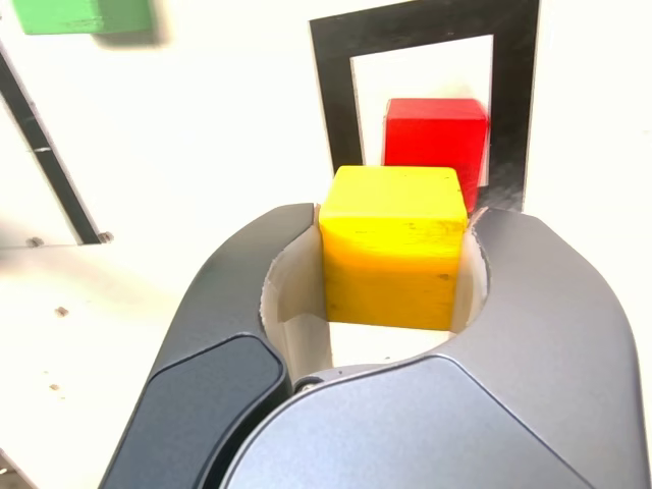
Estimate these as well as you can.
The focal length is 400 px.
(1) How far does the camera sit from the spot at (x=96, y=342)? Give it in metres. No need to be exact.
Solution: 0.34 m.
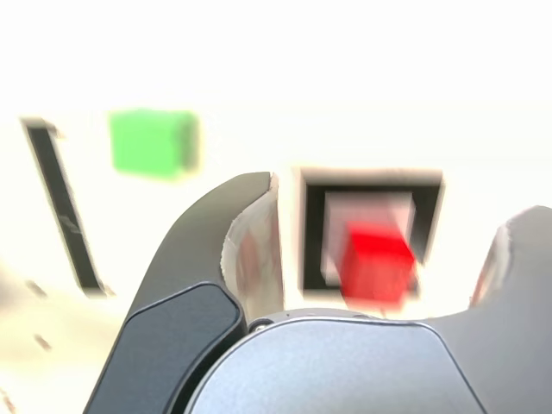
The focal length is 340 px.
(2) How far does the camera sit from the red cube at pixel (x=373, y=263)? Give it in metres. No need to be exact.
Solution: 0.22 m.
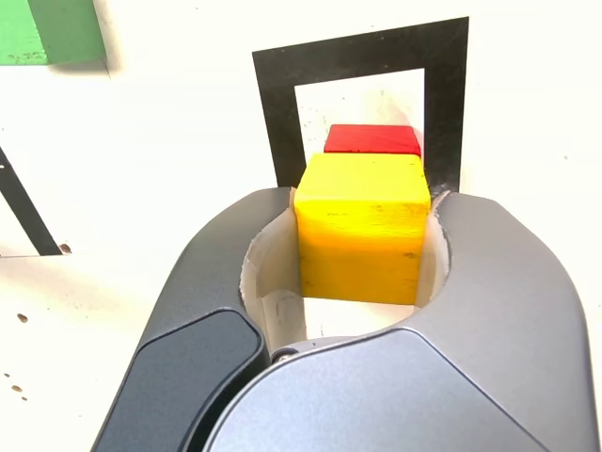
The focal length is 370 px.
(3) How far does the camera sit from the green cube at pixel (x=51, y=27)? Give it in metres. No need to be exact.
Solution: 0.15 m.
